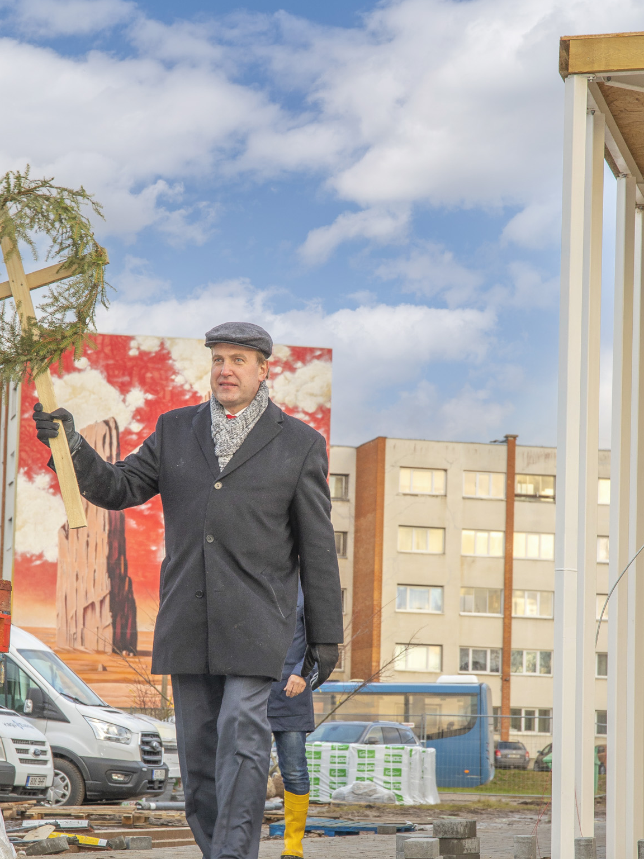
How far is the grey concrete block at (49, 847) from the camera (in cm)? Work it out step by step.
Edge pixels: (24, 849), (68, 843)
Actual span ≈ 31.3 cm
Span in the image = √((68 - 24)² + (849 - 843)²) = 44 px
Focal length ≈ 1370 px
Depth = focal length · actual span / span in the image = 1370 · 31.3 / 44 = 974.6 cm
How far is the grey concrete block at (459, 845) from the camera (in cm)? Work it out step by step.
Edge pixels: (439, 846), (479, 845)
Actual span ≈ 24.4 cm
Span in the image = √((479 - 439)² + (846 - 845)²) = 40 px
Depth = focal length · actual span / span in the image = 1370 · 24.4 / 40 = 835.7 cm
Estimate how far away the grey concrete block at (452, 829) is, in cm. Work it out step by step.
Edge pixels: (432, 828), (476, 828)
Actual span ≈ 26.9 cm
Span in the image = 476 - 432 = 44 px
Depth = focal length · actual span / span in the image = 1370 · 26.9 / 44 = 837.6 cm
